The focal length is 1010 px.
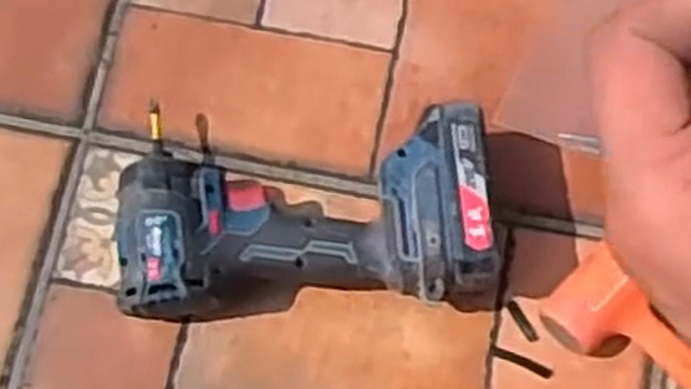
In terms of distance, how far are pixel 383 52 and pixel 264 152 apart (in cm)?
10.8

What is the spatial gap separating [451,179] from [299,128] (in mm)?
130

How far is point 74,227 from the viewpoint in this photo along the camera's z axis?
2.130ft

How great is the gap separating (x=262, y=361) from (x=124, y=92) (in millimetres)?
208

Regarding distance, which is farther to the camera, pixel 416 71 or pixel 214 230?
pixel 416 71

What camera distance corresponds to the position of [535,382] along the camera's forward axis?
62.8 cm

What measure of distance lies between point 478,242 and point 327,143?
0.141 meters

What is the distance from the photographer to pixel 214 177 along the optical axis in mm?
619

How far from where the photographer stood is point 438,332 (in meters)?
0.638

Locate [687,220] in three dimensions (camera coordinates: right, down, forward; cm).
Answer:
(7.7, 0.6, 23.1)

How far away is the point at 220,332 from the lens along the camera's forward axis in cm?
63.1

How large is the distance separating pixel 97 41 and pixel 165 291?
0.684ft

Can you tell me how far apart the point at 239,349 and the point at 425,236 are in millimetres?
141

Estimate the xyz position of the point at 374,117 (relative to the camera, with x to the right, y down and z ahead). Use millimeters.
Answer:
(20, -52, 677)

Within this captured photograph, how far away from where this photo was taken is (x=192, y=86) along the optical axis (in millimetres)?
684

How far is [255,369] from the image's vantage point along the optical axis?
2.052 feet

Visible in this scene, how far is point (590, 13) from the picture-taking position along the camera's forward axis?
0.695 metres

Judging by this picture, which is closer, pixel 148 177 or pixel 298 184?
pixel 148 177

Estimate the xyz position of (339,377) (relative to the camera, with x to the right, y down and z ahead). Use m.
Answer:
(-0.004, 0.114, 0.626)

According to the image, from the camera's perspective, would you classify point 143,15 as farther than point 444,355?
Yes

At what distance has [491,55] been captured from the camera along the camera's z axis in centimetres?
69.1
